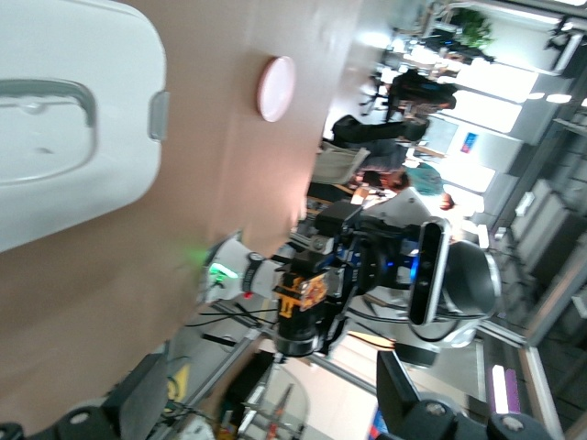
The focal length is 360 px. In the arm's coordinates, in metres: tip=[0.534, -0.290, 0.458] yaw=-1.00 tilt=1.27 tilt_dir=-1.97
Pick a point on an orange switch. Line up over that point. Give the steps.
Orange switch: pixel (301, 295)
Going straight down, the gripper lands: left of the image
Offset right in the image ≈ 0.054 m
Offset up in the image ≈ -0.060 m
Image right, in the arm's axes = (cos(yaw), sin(yaw)) = (cos(-1.00), sin(-1.00)) = (0.540, -0.841)
Image up, in the arm's axes = (-sin(yaw), cos(yaw)) = (0.841, 0.540)
Move = offset right * image right + offset up * image up = 0.054 * (0.540, -0.841) + (-0.060) * (0.841, 0.540) = (-0.021, -0.078) m
New position = tip + move = (0.534, -0.290) + (-0.021, -0.078) = (0.513, -0.368) m
Length of the move = sqrt((-0.021)^2 + (-0.078)^2) = 0.081 m
Lined up already (within 0.02 m)? 0.081 >= 0.02, so no
